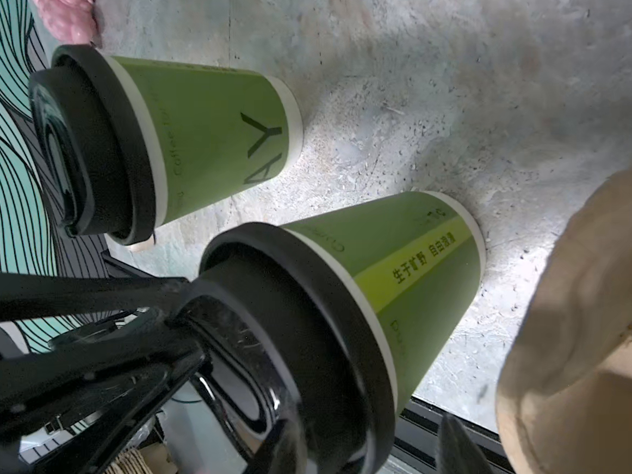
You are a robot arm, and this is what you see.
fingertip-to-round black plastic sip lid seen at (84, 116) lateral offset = Left: 0.11 m
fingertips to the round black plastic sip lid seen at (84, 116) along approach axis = 0.09 m
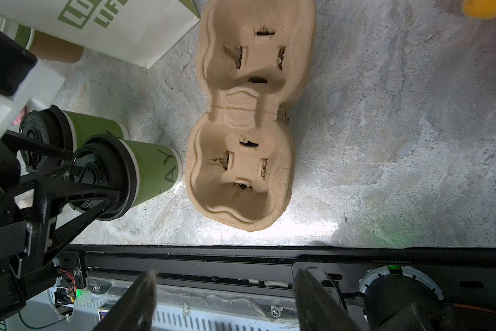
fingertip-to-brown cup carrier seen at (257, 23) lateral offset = Right: 0.04 m
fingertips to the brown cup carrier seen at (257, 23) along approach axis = 0.19 m
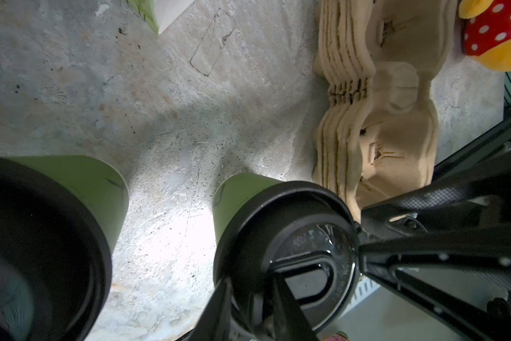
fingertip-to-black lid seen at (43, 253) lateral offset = Left: 0.07 m
